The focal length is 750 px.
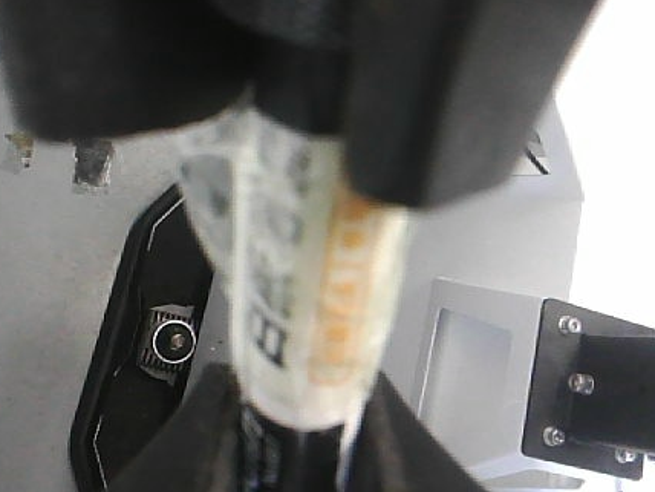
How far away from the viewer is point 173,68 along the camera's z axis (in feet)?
0.178

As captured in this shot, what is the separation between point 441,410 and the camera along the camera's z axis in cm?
52.7

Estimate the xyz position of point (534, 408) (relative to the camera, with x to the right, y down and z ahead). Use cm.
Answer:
(9.1, 7.2, 33.6)

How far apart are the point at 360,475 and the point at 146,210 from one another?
0.999 m

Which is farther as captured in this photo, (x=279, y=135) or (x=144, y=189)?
(x=144, y=189)

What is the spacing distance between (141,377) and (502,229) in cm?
57.0

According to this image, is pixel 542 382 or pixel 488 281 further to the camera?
pixel 488 281

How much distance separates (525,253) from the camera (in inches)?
20.29

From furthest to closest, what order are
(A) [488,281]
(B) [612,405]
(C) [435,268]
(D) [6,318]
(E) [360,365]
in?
1. (D) [6,318]
2. (C) [435,268]
3. (A) [488,281]
4. (B) [612,405]
5. (E) [360,365]

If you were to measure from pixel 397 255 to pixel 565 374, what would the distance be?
296mm

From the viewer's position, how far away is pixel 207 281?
37.99 inches

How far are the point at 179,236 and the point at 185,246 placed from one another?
0.015m

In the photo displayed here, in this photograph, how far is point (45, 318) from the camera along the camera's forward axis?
996mm

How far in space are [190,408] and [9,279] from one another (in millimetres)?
972

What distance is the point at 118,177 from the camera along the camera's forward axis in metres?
1.064

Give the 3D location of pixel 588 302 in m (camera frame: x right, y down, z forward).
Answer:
(0.163, 0.036, 0.480)

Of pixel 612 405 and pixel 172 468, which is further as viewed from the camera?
pixel 612 405

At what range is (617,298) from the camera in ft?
1.601

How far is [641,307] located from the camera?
19.47 inches

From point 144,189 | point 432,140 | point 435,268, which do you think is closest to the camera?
point 432,140

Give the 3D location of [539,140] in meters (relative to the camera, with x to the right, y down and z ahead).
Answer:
(0.137, -0.068, 0.495)

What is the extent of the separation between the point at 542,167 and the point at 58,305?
72.3cm

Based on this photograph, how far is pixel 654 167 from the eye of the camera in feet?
1.614
